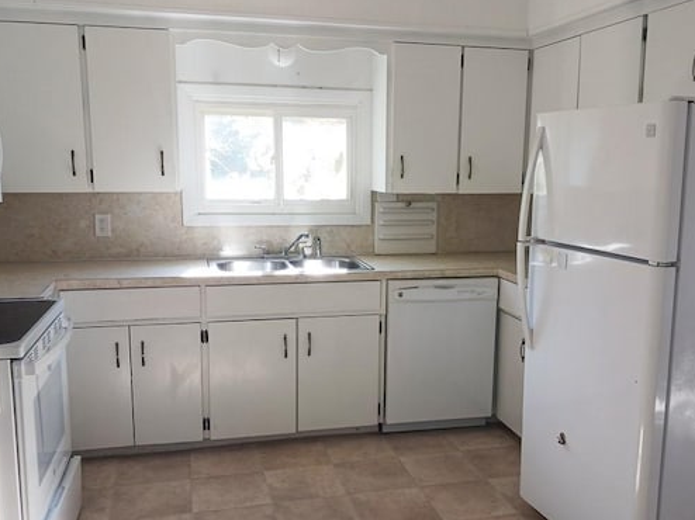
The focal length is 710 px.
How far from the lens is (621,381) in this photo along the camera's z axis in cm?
217

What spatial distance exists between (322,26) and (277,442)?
6.73 feet

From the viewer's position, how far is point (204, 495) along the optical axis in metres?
2.97

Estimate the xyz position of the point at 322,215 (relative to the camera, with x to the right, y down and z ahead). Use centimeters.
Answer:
(-14, -25, 400)

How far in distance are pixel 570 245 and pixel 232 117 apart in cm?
214

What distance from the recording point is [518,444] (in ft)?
11.4

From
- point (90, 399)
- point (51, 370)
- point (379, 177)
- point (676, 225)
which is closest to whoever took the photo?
point (676, 225)

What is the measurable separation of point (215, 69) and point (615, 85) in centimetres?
200

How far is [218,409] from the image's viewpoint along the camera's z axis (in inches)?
133

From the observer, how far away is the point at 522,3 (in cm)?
363

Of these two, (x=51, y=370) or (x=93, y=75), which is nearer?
(x=51, y=370)

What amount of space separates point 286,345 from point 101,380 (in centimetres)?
84

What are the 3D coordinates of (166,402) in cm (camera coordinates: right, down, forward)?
(-84, 67, 332)

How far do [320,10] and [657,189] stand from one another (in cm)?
202

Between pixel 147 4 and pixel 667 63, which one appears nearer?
pixel 667 63

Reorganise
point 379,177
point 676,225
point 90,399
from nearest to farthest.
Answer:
point 676,225 → point 90,399 → point 379,177

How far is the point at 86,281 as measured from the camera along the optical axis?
10.3 feet

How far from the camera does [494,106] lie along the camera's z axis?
147 inches

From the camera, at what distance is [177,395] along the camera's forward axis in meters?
3.33

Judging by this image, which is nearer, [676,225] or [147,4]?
[676,225]

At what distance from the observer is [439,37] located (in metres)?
3.61

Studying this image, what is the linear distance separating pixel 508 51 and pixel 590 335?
1939 millimetres

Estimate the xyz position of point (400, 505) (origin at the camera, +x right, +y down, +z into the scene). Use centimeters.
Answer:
(22, 101, 287)
